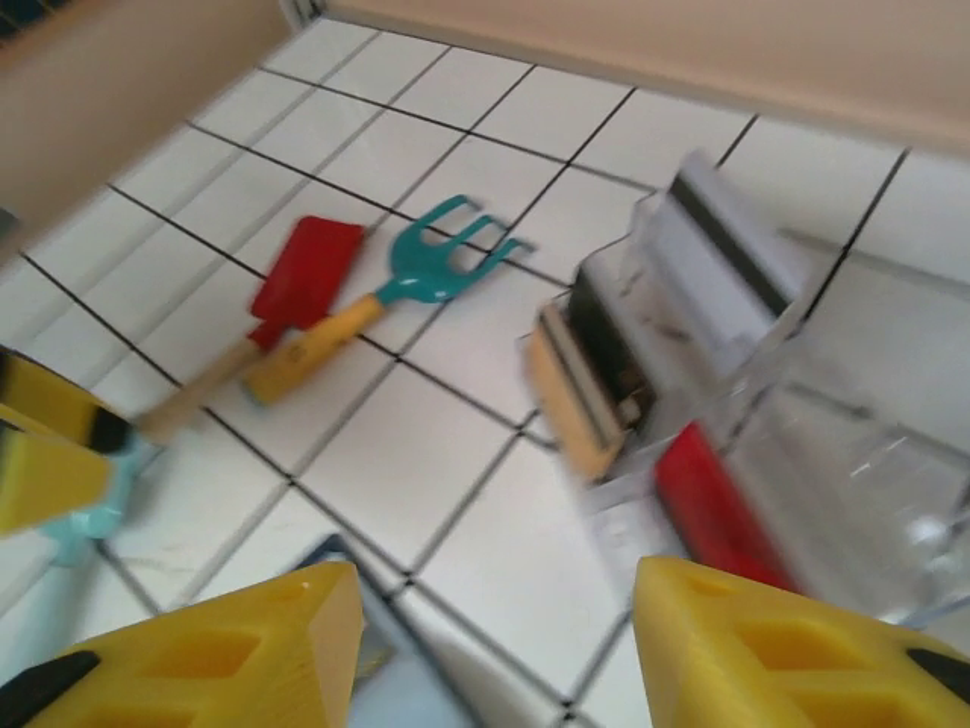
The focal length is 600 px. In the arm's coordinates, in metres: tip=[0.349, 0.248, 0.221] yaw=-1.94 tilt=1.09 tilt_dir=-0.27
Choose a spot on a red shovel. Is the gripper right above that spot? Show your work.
Red shovel: pixel (297, 291)
Spot straight below the gripper: (588, 720)
Gap right in the image ≈ -0.175 m
Gap up in the image ≈ 0.268 m
Image right, in the arm's axes = (cos(yaw), sin(yaw)) = (cos(-1.94), sin(-1.94)) = (-0.361, -0.933)
Image up, in the arm's axes = (-sin(yaw), cos(yaw)) = (0.933, -0.361)
Move = gap right · image right + gap up · image up = -0.175 · (-0.361, -0.933) + 0.268 · (0.933, -0.361) = (0.313, 0.067) m
Goal = tip + move = (0.349, 0.248) + (0.313, 0.067) = (0.662, 0.315) m
Distance to move = √(0.313² + 0.067²) = 0.320 m
Lined up (within 0.02 m)? 0.320 ≥ 0.02, so no
